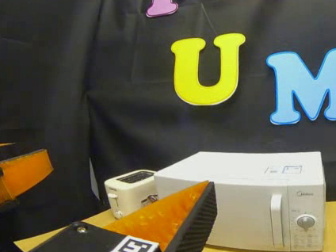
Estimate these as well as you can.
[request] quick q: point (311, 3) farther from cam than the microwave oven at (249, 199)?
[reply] Yep.
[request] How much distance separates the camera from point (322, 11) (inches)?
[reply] The depth is 28.9 in.
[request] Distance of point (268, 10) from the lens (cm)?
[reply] Estimated at 84.4 cm.
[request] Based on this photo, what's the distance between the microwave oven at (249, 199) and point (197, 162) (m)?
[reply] Estimated: 0.262 m.
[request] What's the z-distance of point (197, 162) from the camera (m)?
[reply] Maybe 0.761 m.
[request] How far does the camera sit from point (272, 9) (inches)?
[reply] Close to 32.9 in.
